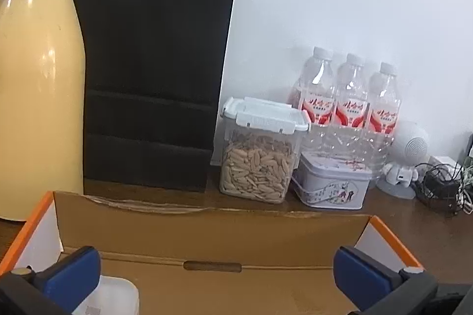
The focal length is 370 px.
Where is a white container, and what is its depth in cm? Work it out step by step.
Pixel: (264, 133)
Edges: (224, 143), (298, 157)
Size in pixels = √((298 − 224)² + (157 − 143)²) = 75 px
Physical size ≈ 10.4 cm
Depth = focal length × physical size / size in pixels = 370 × 10.4 / 75 = 51.3 cm
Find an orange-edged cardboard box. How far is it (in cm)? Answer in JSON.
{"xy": [221, 279], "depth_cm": 34.9}
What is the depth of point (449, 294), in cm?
7.9
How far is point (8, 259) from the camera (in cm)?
21.4
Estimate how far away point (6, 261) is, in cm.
21.1
